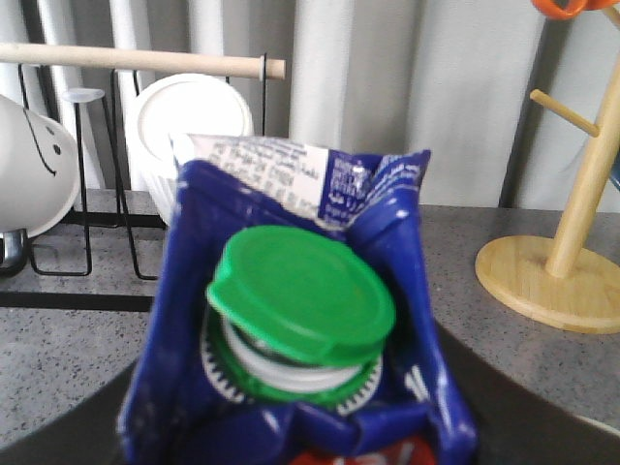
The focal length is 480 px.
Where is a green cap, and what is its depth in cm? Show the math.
Location: (292, 286)
Edge pixels: (221, 258), (388, 333)
Apparent size = sqrt((388 - 221)^2 + (333 - 258)^2) = 183 px
Actual size: about 2.9 cm
Depth = focal length * actual size / apparent size = 480 * 2.9 / 183 = 7.6 cm
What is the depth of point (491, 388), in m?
0.074
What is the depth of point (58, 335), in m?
0.336
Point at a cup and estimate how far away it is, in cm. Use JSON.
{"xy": [40, 171], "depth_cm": 30.7}
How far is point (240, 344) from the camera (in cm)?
7.1
